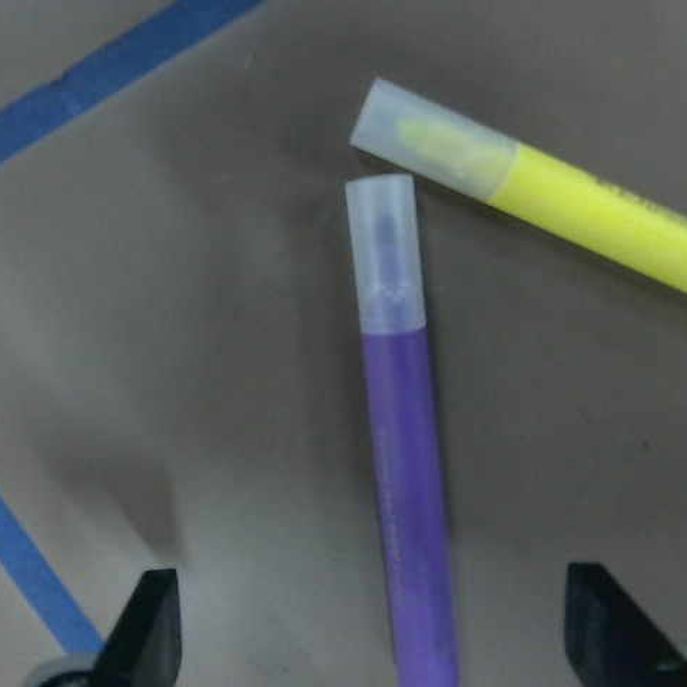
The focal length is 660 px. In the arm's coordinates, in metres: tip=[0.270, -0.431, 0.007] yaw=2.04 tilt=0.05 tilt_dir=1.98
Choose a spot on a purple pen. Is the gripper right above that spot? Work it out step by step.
Purple pen: pixel (407, 473)
Spot straight below the gripper: (363, 563)
Offset right in the picture ≈ 0.010 m
Offset up in the picture ≈ 0.026 m
Picture right, in the arm's axes = (cos(yaw), sin(yaw)) = (cos(2.04), sin(2.04)) = (-0.452, 0.892)
Picture up, in the arm's axes = (-sin(yaw), cos(yaw)) = (-0.892, -0.452)
Move = offset right × picture right + offset up × picture up = 0.010 × (-0.452, 0.892) + 0.026 × (-0.892, -0.452) = (-0.028, -0.003) m
Goal = tip + move = (0.270, -0.431) + (-0.028, -0.003) = (0.242, -0.434) m
Distance to move = √((-0.028)² + (-0.003)²) = 0.028 m
Lined up (within 0.02 m)? 0.028 ≥ 0.02, so no
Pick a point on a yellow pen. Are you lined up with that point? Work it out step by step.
Yellow pen: pixel (601, 213)
Spot straight below the gripper: (363, 563)
Offset right in the picture ≈ 0.053 m
Offset up in the picture ≈ 0.087 m
Picture right, in the arm's axes = (cos(yaw), sin(yaw)) = (cos(2.04), sin(2.04)) = (-0.452, 0.892)
Picture up, in the arm's axes = (-sin(yaw), cos(yaw)) = (-0.892, -0.452)
Move = offset right × picture right + offset up × picture up = 0.053 × (-0.452, 0.892) + 0.087 × (-0.892, -0.452) = (-0.102, 0.008) m
Goal = tip + move = (0.270, -0.431) + (-0.102, 0.008) = (0.168, -0.423) m
Distance to move = √((-0.102)² + 0.008²) = 0.102 m
Lined up (within 0.02 m)? 0.102 ≥ 0.02, so no
